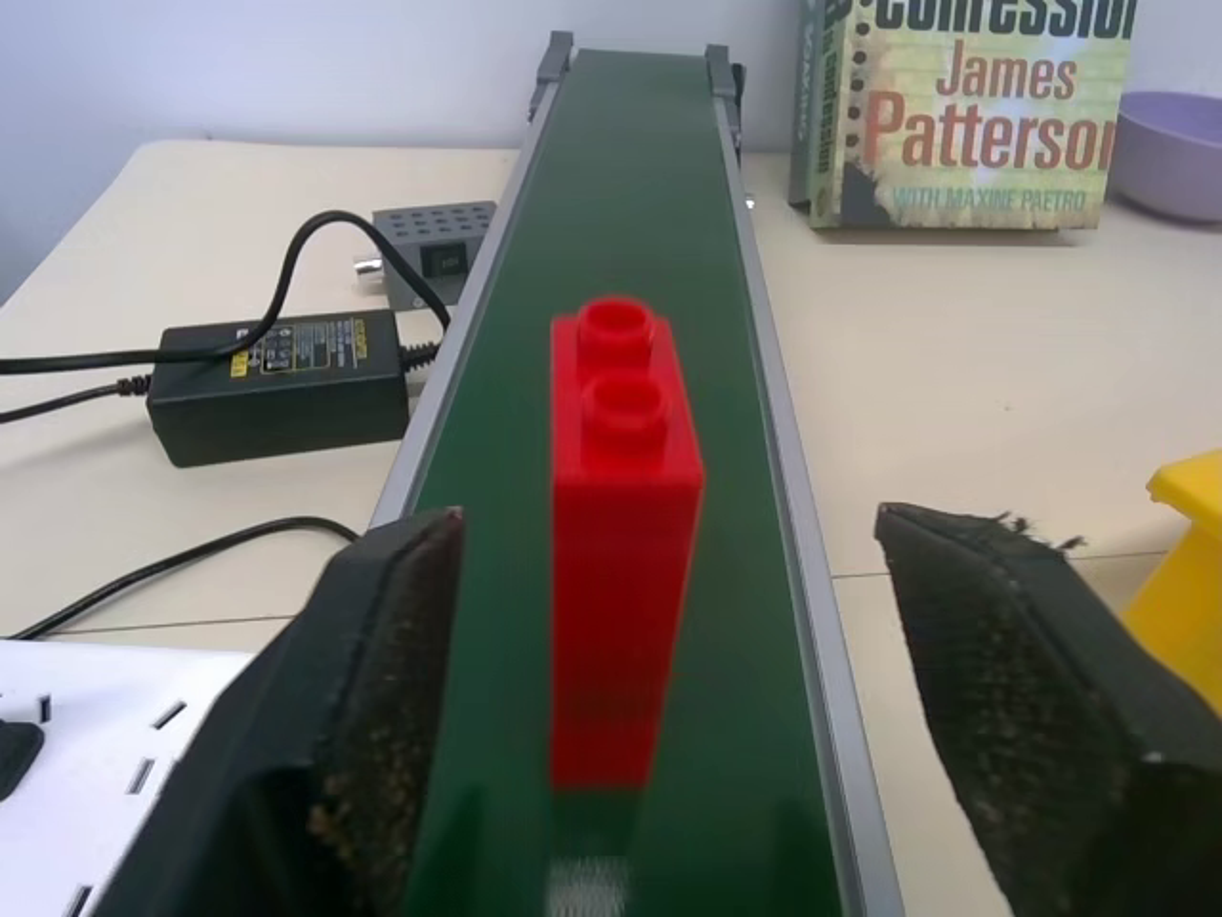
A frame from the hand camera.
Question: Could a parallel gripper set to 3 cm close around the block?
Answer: yes

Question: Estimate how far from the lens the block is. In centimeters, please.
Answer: 9 cm

